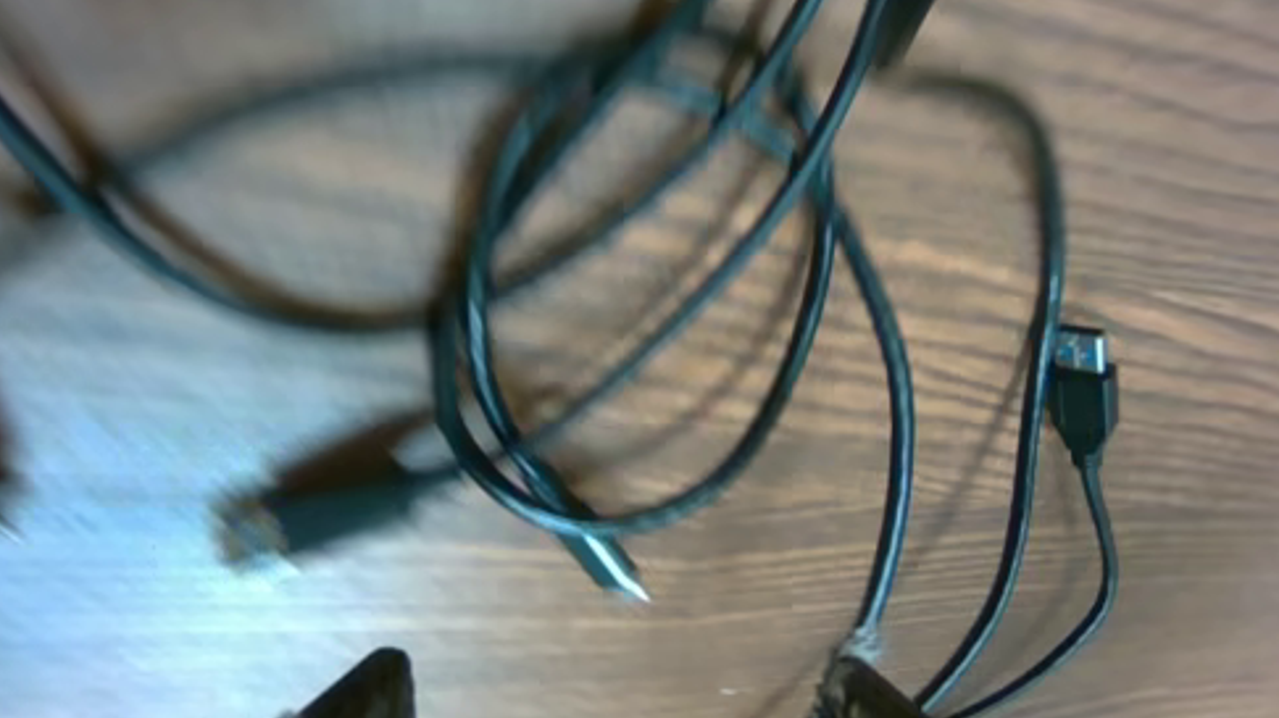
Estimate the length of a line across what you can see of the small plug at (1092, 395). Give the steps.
Actual size ≈ 1.8 cm
Endpoints: (1051, 395), (1117, 395)
Size in the image = 1117 - 1051 = 66 px
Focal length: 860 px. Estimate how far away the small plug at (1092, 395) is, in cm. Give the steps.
Distance = focal length × actual size / size in the image = 860 × 1.8 / 66 = 23.5 cm
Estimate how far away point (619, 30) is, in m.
0.16
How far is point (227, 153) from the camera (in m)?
0.14
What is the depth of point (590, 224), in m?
0.17
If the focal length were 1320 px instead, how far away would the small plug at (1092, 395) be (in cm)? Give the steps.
Distance = focal length × actual size / size in the image = 1320 × 1.8 / 66 = 36.0 cm
